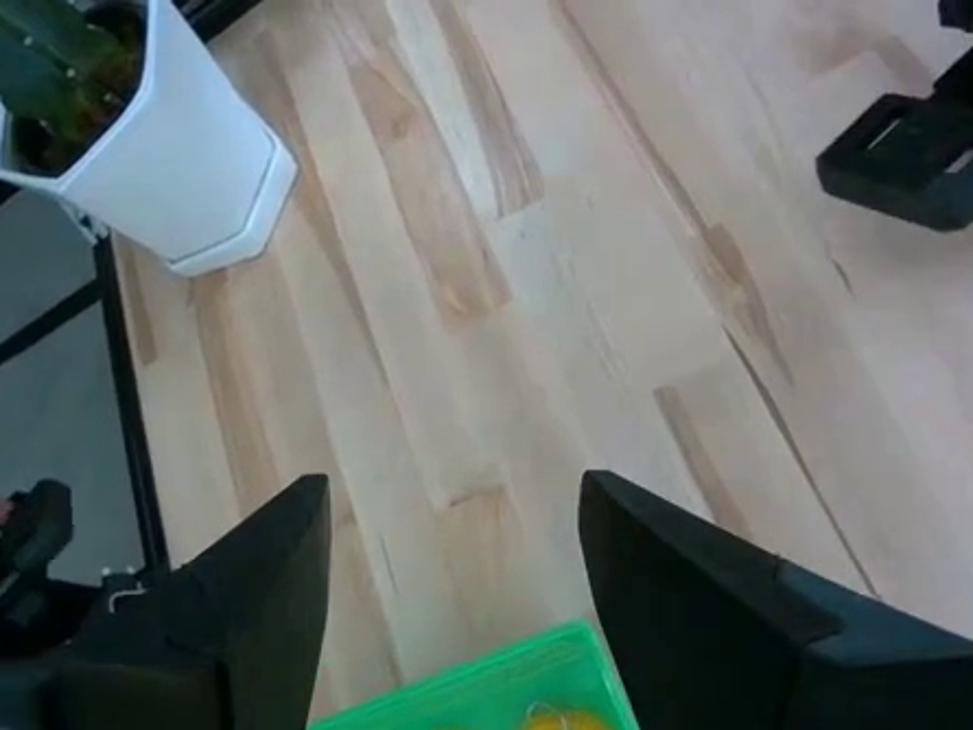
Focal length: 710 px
Suppose someone nudged the orange-yellow spring keychain at (547, 724) farther from the gripper. In the camera's view, would it shift left or right? Right.
To bring the orange-yellow spring keychain at (547, 724) within the gripper's grasp, should the gripper travel toward the camera image's left side? No.
